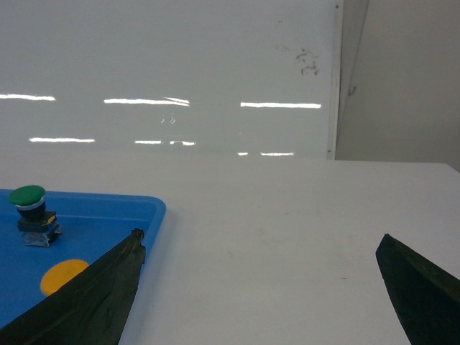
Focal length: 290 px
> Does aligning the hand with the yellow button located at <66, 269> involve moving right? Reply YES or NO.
NO.
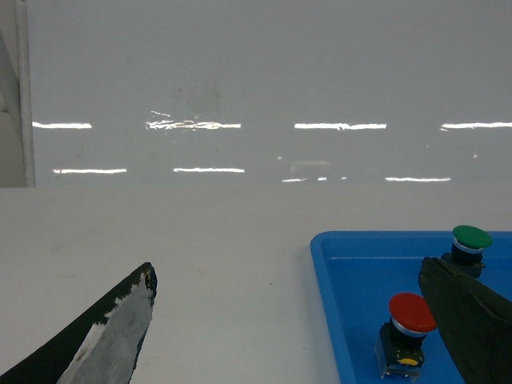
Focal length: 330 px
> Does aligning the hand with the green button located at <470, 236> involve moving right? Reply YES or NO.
YES.
